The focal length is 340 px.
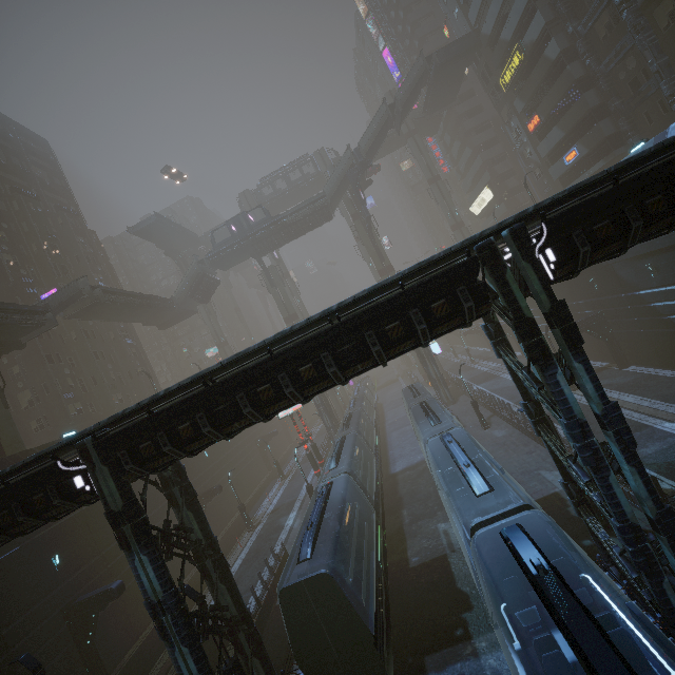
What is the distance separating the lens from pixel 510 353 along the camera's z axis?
458 inches

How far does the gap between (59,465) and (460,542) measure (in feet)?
60.8

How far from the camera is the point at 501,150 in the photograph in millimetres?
56000

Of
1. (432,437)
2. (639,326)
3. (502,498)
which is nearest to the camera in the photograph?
(502,498)

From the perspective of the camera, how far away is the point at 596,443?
893 centimetres

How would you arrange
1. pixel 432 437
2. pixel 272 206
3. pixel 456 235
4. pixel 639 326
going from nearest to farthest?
1. pixel 432 437
2. pixel 639 326
3. pixel 456 235
4. pixel 272 206

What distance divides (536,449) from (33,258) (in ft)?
184

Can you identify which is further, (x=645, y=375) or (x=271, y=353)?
(x=645, y=375)

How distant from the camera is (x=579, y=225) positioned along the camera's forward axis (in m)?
8.75

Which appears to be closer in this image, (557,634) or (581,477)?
(557,634)

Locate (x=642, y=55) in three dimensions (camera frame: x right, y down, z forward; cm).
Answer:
(2328, -2151, 2573)

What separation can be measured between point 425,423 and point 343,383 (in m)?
14.7

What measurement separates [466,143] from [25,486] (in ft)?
238

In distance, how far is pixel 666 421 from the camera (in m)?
18.3

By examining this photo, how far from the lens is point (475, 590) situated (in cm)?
1499

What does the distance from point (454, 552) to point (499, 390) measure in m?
21.8

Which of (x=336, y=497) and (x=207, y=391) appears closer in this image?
(x=207, y=391)

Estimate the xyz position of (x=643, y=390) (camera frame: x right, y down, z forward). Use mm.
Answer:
(20256, 3521, 22312)

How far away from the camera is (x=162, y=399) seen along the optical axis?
10.7m

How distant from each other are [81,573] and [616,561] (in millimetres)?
27087

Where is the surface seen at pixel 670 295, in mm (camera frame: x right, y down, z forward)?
(20196, -2529, 20484)

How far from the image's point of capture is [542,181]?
43.9 m

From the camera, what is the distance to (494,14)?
36.6 metres
